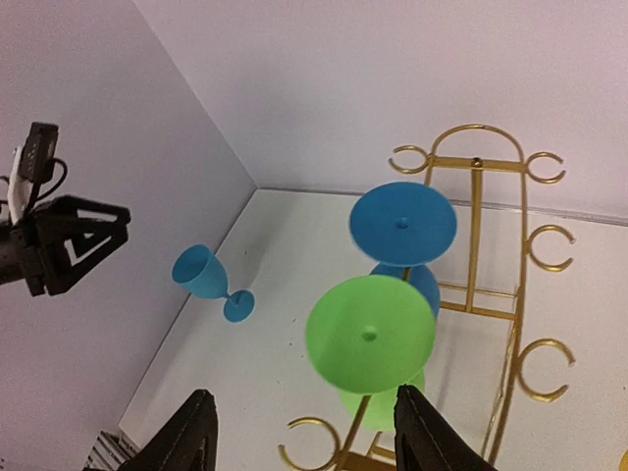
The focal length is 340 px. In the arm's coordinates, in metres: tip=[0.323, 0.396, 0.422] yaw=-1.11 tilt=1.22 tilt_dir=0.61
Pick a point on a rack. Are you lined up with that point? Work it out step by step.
Rack: at (343, 455)
Spot straight below the gripper: (421, 458)
Offset right in the image: about -0.014 m
Offset up in the image: about -0.009 m
Image right, in the arm's axes = (cos(yaw), sin(yaw)) = (cos(-1.11), sin(-1.11)) = (0.445, -0.896)
Image up, in the arm's axes = (-sin(yaw), cos(yaw)) = (0.896, 0.445)
Move = offset right * image right + offset up * image up = -0.014 * (0.445, -0.896) + (-0.009) * (0.896, 0.445) = (-0.014, 0.009) m
Goal = tip + move = (0.323, 0.396) + (-0.014, 0.009) = (0.309, 0.405) m
Length of the move = sqrt((-0.014)^2 + 0.009^2) = 0.017 m
Lined up (within 0.02 m)? 0.017 < 0.02, so yes
